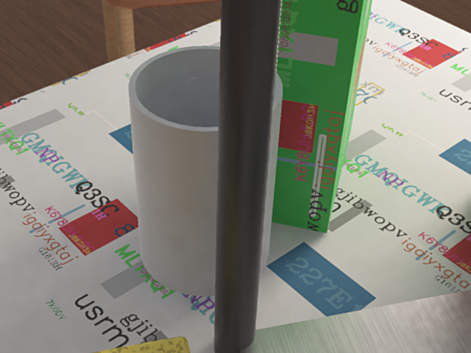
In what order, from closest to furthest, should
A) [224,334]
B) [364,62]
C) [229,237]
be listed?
1. [229,237]
2. [224,334]
3. [364,62]

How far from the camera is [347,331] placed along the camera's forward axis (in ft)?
1.175

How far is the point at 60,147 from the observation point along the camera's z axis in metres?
0.478

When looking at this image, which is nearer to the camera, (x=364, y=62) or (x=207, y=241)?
(x=207, y=241)

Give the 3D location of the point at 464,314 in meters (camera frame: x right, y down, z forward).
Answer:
(0.114, 0.069, 0.368)

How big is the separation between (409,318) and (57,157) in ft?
0.790

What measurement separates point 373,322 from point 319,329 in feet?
0.091

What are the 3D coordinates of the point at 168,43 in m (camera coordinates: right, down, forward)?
(-0.053, -0.106, 0.583)

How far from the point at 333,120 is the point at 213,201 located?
78mm

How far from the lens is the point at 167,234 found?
364mm

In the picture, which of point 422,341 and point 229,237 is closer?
point 229,237

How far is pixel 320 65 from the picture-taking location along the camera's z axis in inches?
14.01

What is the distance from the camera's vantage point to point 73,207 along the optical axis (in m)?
0.435

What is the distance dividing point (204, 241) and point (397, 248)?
12.2 centimetres

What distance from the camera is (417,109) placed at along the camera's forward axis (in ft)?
1.718

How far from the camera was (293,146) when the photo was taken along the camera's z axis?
1.282ft

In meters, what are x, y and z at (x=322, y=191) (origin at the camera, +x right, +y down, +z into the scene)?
(0.048, 0.008, 0.405)

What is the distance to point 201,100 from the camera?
38.9 cm

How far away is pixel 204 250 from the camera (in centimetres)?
36.4

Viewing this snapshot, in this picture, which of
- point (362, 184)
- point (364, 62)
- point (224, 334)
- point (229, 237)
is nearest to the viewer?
point (229, 237)

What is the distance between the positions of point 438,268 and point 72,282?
0.654 ft

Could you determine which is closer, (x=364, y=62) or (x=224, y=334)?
(x=224, y=334)

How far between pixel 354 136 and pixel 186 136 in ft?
0.672
